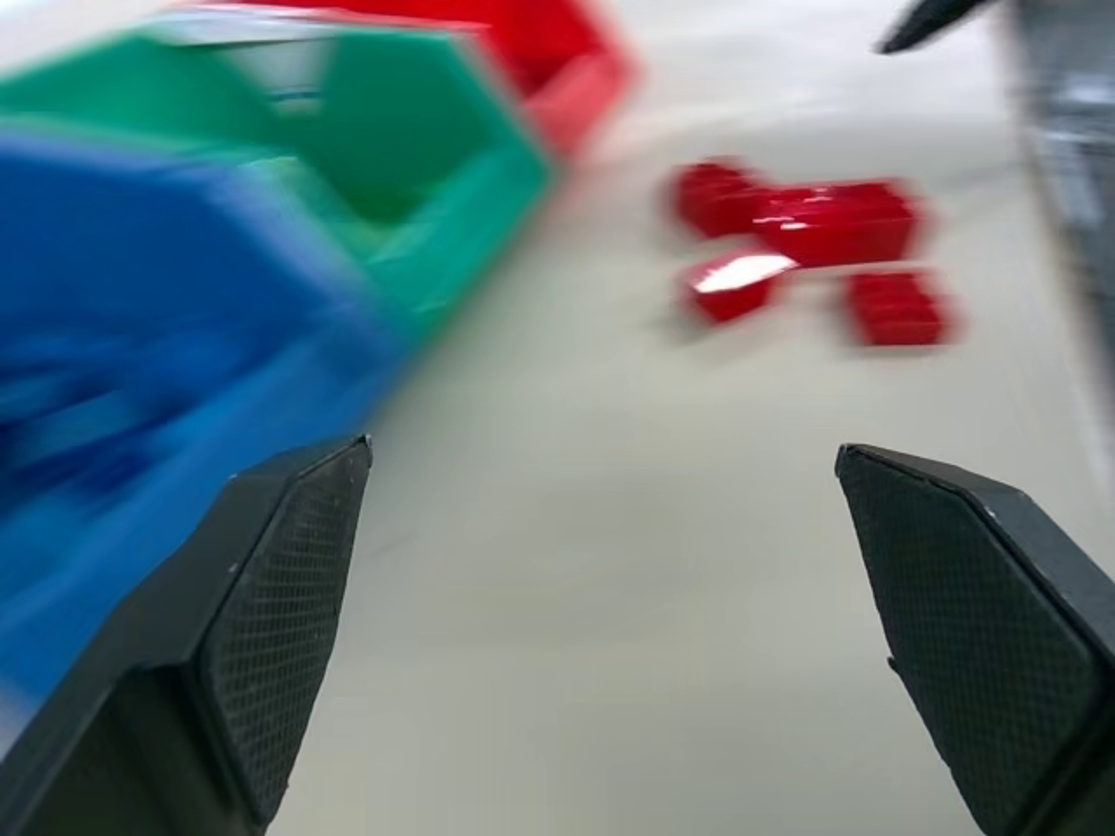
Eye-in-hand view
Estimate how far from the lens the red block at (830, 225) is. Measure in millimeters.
The depth is 252 mm.

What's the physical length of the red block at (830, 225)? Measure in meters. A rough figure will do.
Roughly 0.06 m.

